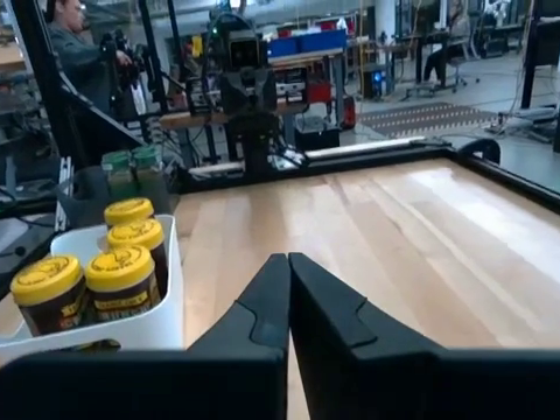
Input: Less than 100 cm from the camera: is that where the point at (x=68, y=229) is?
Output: yes
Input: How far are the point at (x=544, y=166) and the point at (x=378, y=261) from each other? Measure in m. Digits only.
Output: 3.138
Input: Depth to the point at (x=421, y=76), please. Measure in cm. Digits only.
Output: 475.8
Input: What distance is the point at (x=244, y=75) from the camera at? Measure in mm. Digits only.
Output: 547
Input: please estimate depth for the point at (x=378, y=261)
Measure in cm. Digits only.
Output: 43.4
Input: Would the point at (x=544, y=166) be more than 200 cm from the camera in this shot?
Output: yes
